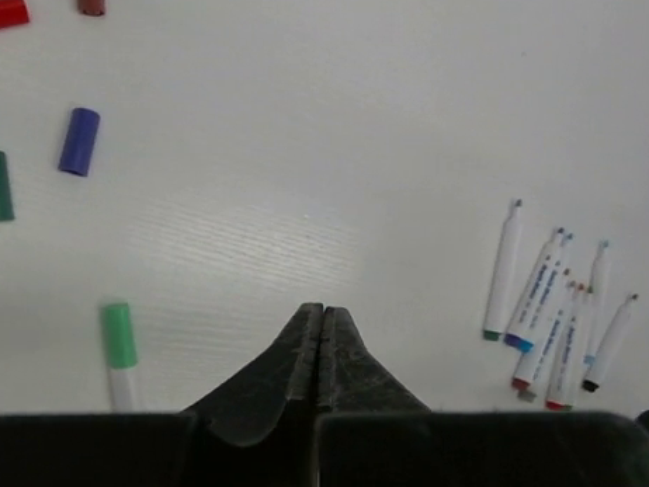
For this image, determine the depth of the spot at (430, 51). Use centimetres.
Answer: 38.3
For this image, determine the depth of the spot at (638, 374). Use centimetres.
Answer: 52.1
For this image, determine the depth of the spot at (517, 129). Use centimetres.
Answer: 43.0
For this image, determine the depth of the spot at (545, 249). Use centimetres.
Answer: 44.5
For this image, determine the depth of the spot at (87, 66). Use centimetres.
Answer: 26.7
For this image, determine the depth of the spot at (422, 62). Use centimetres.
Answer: 37.9
